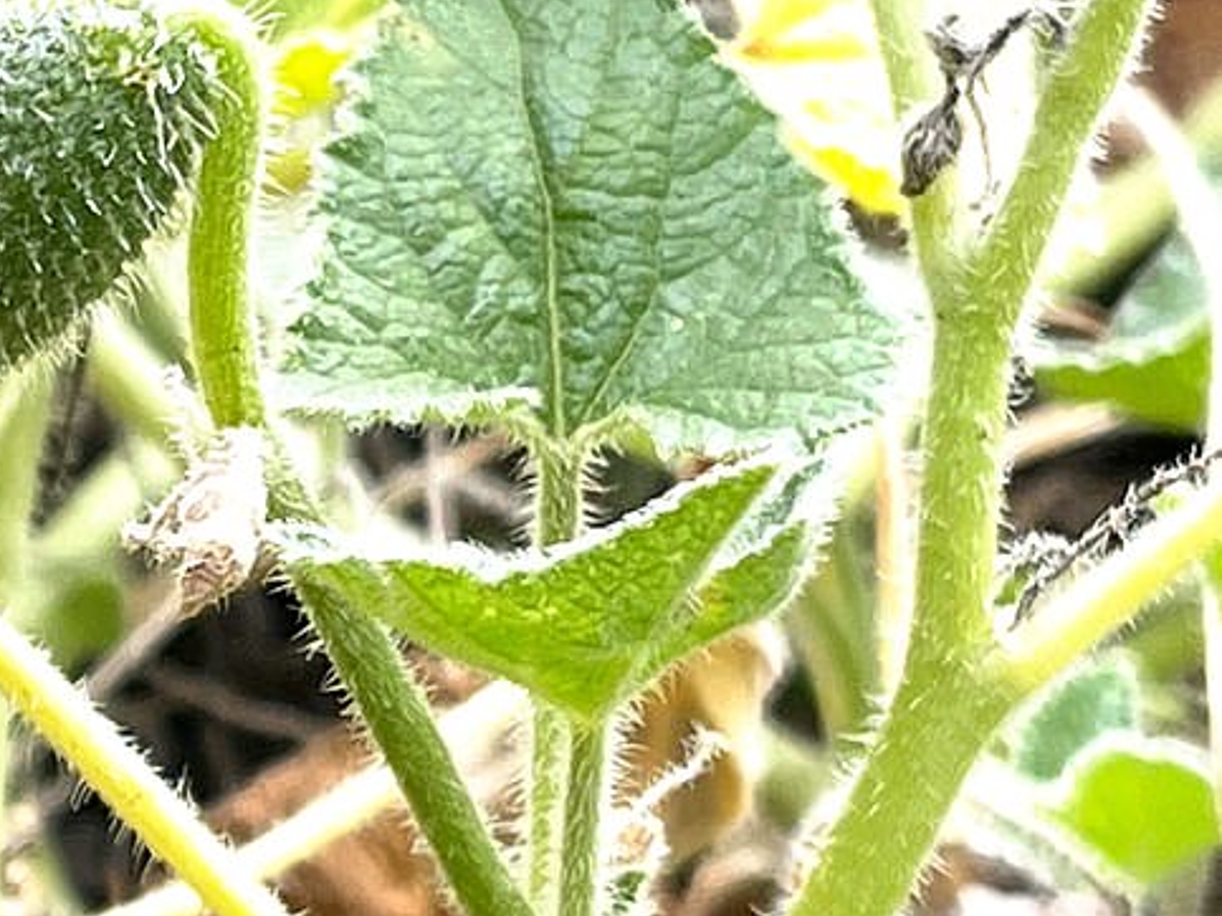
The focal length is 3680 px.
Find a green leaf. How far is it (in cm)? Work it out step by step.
Position in the image: (578, 223)
Endpoints: (360, 72), (861, 421)
Apparent size = sqrt((861 - 360)**2 + (421 - 72)**2) = 611 px
Real size ~ 4.8 cm
Depth = focal length * real size / apparent size = 3680 * 4.8 / 611 = 28.9 cm
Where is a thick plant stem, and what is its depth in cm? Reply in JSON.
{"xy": [866, 823], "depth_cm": 28.4}
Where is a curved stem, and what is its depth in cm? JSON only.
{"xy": [287, 497], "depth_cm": 27.3}
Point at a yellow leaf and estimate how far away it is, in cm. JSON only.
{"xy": [838, 24], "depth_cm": 38.7}
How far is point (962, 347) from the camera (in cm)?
28.5
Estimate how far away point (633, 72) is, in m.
0.293
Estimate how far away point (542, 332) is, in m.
0.287
